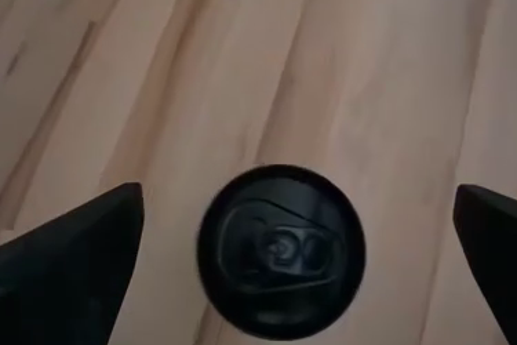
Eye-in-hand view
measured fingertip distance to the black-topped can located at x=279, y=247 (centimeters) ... 4.0
